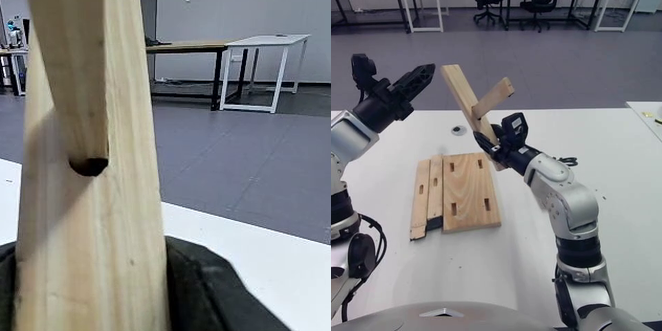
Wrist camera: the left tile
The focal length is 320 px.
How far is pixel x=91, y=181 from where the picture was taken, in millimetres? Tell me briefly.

Looks like 81 millimeters.

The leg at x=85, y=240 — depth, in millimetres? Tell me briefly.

I'd estimate 74 millimeters.

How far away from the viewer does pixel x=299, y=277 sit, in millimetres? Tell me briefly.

Close to 362 millimeters.

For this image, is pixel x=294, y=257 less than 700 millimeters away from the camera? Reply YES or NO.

YES.

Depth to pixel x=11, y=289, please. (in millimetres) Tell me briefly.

70 millimeters.

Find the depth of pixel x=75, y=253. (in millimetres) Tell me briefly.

I'd estimate 73 millimeters.

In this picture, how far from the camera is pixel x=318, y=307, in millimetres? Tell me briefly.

It's about 325 millimeters away.

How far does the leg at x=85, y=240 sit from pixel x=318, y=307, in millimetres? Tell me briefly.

~323 millimeters

